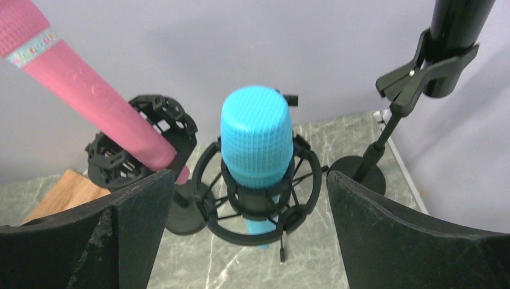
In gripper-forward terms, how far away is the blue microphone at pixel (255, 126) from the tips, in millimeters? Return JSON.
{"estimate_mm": 13}
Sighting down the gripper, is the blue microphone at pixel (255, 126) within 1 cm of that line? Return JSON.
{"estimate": false}
